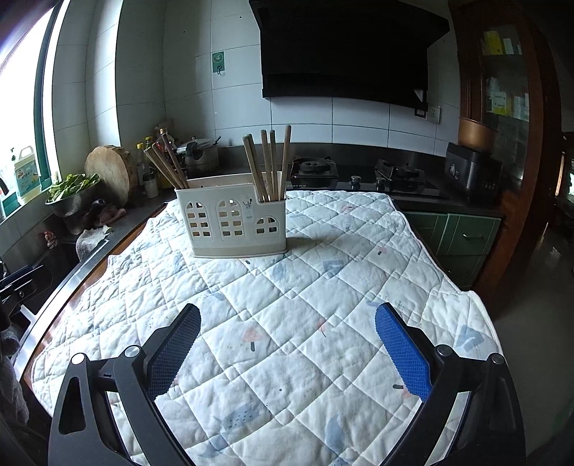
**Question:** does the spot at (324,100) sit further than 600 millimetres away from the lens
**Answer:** Yep

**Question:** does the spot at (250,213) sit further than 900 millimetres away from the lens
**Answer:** Nope

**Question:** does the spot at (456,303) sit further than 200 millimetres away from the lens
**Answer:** Yep

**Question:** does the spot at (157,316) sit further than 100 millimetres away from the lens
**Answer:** Yep

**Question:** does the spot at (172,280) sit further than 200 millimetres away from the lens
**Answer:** Yep

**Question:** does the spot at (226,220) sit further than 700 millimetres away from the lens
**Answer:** Nope

